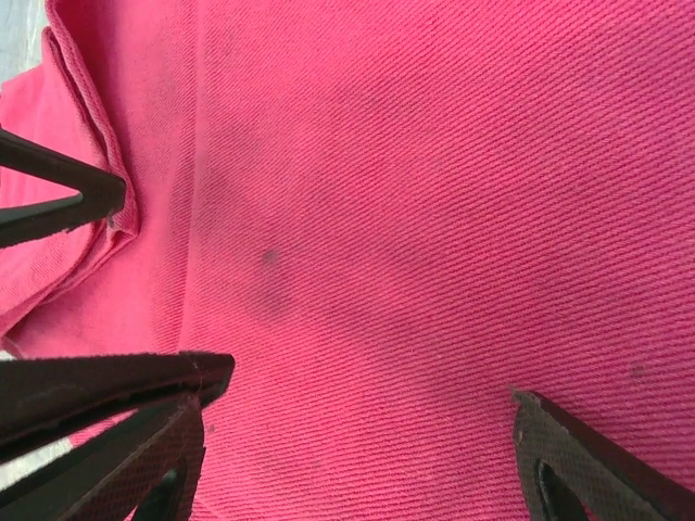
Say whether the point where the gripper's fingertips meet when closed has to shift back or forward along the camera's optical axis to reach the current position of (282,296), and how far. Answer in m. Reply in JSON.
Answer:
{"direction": "forward", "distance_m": 0.040}

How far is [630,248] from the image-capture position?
0.272 feet

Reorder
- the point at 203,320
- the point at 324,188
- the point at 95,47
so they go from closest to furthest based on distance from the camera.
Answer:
the point at 324,188 → the point at 203,320 → the point at 95,47

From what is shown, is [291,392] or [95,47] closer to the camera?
[291,392]

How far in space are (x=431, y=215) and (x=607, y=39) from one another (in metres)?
0.052

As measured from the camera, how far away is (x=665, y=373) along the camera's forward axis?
0.258 feet

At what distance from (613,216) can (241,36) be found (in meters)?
0.135

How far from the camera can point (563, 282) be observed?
9.0cm

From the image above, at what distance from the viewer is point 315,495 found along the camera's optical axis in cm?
12.3

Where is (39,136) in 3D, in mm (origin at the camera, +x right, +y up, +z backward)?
(-186, 75, -251)

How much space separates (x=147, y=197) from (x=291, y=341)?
4.13 inches

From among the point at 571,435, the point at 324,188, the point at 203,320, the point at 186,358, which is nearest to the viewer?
the point at 571,435

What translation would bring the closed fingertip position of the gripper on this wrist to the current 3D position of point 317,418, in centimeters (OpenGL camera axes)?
(-1.2, -1.1, -3.0)

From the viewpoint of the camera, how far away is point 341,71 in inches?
4.94

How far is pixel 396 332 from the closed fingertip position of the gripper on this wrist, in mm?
26

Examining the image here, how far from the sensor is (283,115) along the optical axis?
0.457ft

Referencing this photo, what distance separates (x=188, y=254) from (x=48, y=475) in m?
0.115

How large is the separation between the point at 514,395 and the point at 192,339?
0.387 feet

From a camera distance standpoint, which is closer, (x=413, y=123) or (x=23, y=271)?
(x=413, y=123)

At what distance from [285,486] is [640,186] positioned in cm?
12.2

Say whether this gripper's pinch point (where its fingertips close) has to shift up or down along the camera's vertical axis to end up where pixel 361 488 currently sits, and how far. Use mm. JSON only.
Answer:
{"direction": "down", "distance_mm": 27}

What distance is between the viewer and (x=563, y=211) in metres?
0.091

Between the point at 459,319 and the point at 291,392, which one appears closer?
the point at 459,319

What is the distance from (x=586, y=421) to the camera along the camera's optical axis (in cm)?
8.8

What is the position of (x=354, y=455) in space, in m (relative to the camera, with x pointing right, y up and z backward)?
(0.001, -0.053, -0.117)

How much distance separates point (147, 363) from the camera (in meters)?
0.093

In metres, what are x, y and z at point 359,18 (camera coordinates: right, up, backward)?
(0.002, 0.070, -0.123)
